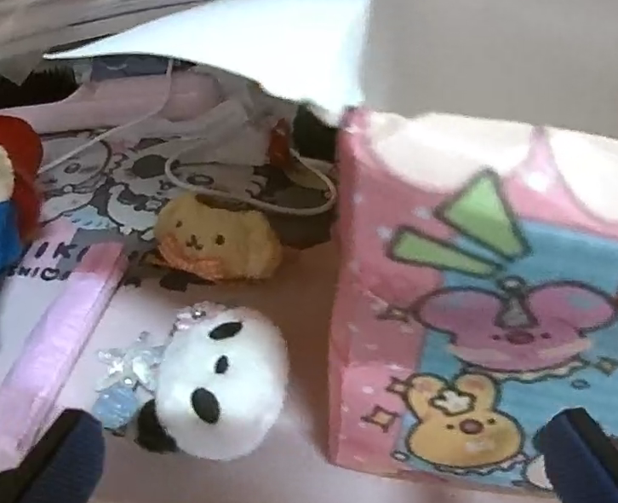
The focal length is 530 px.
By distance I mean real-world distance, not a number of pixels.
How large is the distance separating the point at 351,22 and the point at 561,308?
7.6 centimetres

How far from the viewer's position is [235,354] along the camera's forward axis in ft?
0.577

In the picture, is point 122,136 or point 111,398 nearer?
point 111,398

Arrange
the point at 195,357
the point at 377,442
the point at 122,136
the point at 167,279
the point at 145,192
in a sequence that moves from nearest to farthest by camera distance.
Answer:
the point at 377,442 → the point at 195,357 → the point at 167,279 → the point at 145,192 → the point at 122,136

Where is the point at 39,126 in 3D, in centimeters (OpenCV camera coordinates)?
(-19.7, -9.1, 33.8)

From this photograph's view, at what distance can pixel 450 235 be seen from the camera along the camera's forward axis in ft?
0.298

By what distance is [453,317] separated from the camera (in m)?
0.108

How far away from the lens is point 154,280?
0.798 ft

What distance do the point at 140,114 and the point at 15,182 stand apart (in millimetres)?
135

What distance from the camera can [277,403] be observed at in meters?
0.175

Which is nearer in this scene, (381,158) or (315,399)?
(381,158)

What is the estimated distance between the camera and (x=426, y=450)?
146 millimetres

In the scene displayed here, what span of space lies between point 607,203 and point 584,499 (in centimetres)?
5.7

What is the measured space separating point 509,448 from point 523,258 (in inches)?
2.92

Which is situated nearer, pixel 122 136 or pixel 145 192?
pixel 145 192

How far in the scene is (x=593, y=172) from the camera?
0.079 metres

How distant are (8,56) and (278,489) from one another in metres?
0.364

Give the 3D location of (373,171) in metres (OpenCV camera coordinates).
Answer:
(0.011, -0.014, 0.089)

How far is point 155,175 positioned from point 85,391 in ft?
0.514

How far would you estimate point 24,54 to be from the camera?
33.4 centimetres

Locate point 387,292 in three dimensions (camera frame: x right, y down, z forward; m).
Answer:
(0.016, 0.009, 0.108)

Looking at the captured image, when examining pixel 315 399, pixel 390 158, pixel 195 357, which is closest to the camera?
pixel 390 158

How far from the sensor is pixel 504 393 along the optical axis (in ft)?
0.405
